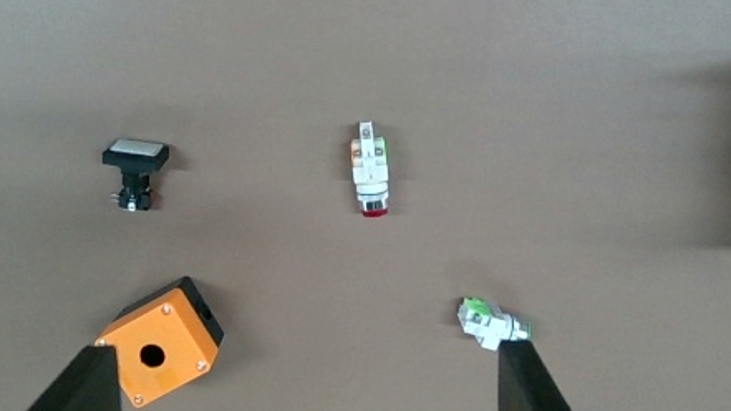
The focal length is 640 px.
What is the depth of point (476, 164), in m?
0.587
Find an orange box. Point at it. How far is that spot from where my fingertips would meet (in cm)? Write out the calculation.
Where the fingertips would meet: pixel (312, 357), depth ≈ 16.4 cm
Orange box: pixel (166, 335), depth ≈ 54.3 cm
Forward = object depth - fingertip depth = 54.3 - 16.4 = 37.9 cm
Right of the fingertips ≈ -14.8 cm
Down from the fingertips ≈ 12.5 cm
Distance = sqrt(forward^2 + right^2 + down^2) = sqrt(37.9^2 + (-14.8)^2 + 12.5^2) = 42.6 cm
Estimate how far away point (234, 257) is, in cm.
60.1
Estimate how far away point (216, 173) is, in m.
0.590
